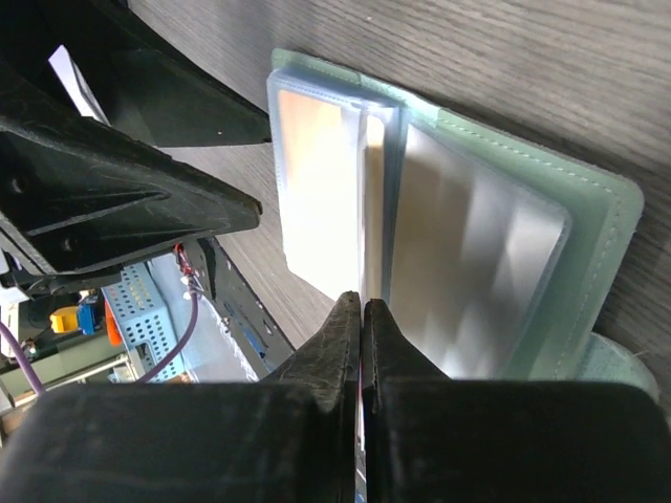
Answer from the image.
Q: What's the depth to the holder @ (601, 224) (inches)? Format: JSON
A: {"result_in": 3.6}
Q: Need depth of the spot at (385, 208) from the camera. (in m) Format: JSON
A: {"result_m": 0.155}
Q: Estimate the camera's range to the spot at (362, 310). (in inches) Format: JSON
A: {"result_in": 5.2}
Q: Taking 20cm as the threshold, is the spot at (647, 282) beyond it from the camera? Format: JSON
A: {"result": false}
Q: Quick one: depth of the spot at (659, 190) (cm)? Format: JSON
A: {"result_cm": 8.7}
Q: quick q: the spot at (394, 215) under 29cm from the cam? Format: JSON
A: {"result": true}
